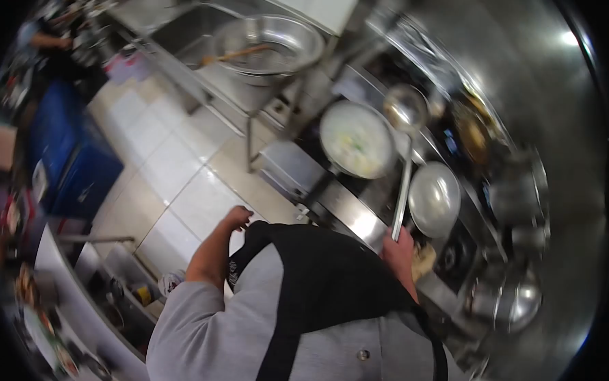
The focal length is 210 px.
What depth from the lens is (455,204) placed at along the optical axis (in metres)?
0.73

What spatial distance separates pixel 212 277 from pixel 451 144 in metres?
1.07

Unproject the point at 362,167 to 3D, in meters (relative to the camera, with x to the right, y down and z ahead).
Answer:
(0.193, -0.075, 0.676)

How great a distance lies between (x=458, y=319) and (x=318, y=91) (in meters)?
1.44

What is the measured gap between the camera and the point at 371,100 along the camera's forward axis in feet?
2.71

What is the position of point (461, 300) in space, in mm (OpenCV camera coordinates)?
(867, 610, 794)

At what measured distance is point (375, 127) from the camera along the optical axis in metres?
0.71

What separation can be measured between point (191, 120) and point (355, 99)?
1.21 meters

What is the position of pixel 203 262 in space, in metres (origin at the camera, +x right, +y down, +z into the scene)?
(-0.201, 0.144, 0.366)

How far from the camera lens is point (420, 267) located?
70.9 cm

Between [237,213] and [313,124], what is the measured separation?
0.40 meters

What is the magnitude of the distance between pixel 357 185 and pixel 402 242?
0.991 feet

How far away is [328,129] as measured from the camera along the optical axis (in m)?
0.67

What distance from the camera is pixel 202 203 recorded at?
1223 millimetres

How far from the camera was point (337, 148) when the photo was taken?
669 millimetres

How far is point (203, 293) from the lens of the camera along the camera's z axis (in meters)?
0.26

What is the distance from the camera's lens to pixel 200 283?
0.29m
